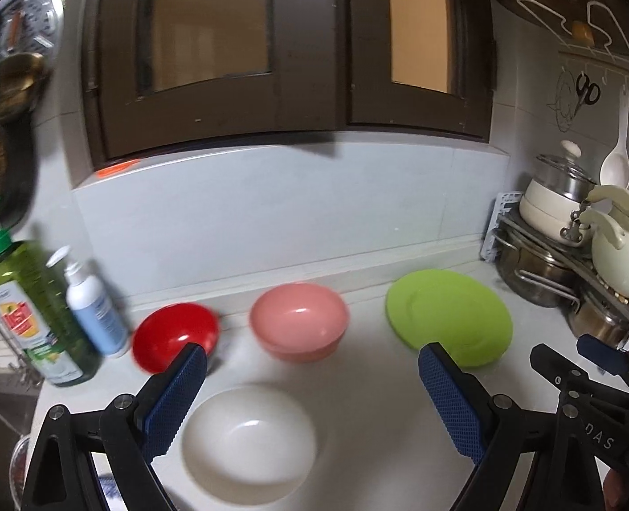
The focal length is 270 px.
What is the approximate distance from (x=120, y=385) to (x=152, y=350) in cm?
8.3

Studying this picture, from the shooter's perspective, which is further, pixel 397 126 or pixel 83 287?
pixel 397 126

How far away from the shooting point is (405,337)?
1.149 feet

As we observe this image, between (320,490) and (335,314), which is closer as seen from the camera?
(320,490)

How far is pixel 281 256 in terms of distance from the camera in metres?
0.408

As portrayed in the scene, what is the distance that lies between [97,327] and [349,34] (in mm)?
566

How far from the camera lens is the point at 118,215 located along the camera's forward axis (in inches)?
11.61

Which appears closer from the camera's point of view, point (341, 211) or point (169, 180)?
point (169, 180)

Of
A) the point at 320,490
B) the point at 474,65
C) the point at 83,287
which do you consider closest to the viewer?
the point at 320,490

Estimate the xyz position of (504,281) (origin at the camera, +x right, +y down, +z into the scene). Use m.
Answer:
(0.401, 0.049, 0.475)

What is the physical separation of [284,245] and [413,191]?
0.225m

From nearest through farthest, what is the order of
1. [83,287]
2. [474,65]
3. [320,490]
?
1. [320,490]
2. [83,287]
3. [474,65]

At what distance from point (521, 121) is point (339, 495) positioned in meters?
0.699

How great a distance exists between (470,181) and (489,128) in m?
0.176

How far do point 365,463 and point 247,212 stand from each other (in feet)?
1.102

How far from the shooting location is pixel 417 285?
17.67 inches

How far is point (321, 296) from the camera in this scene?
0.386m

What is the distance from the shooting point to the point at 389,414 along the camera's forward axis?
0.884 ft

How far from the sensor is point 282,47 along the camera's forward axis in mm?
238

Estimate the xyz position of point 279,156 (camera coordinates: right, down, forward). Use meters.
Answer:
(-0.044, -0.126, 0.330)

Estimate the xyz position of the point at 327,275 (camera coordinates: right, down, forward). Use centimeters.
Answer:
(2.1, 3.1, 43.4)

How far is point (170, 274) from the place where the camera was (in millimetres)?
364

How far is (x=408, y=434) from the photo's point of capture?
0.244 m
